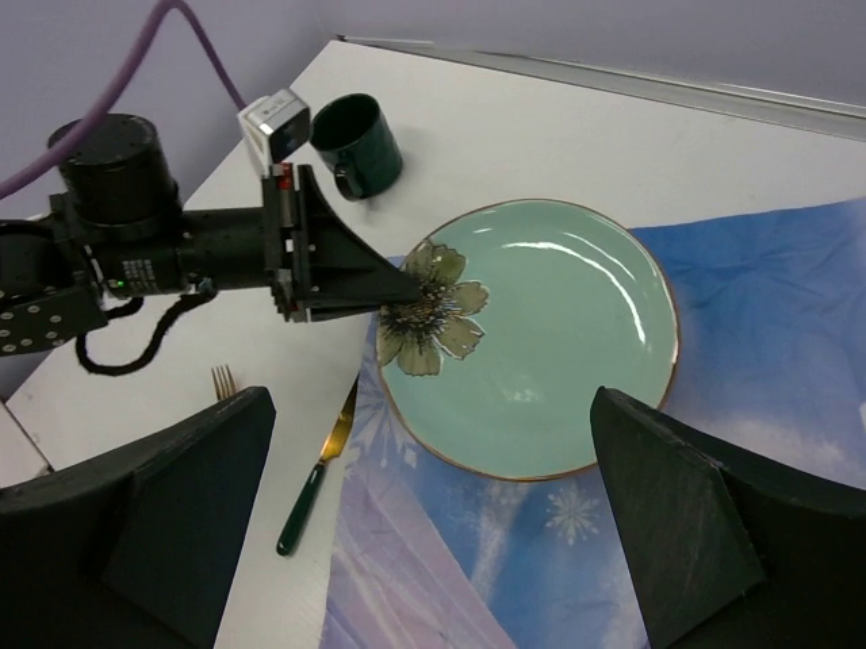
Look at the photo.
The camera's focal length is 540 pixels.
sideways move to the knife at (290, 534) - Left: 12 centimeters
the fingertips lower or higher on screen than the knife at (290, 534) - Higher
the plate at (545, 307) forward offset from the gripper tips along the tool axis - 16 centimeters
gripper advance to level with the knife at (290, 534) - 8 centimeters
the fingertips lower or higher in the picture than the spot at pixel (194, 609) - Higher
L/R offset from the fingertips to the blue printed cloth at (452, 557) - Right: 2 centimeters
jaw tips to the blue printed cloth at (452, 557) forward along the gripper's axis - 5 centimeters
